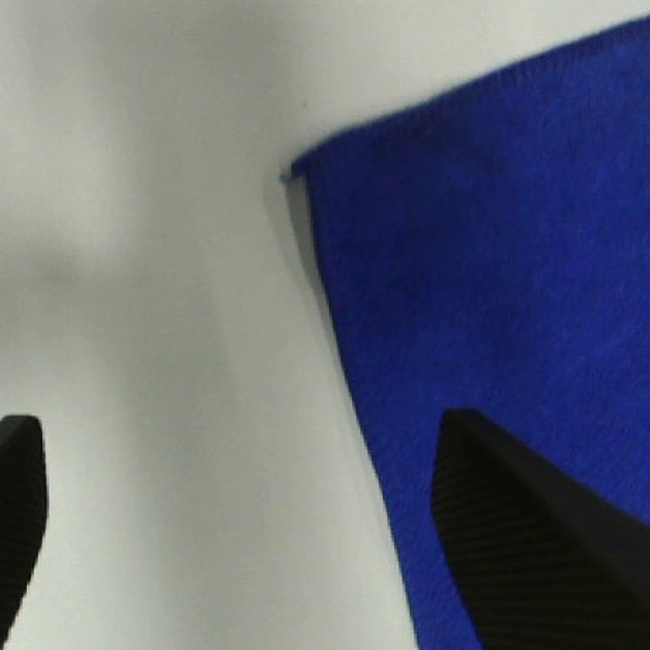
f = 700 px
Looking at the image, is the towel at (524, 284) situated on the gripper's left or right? right
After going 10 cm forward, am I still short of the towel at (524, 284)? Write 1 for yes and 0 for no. 0
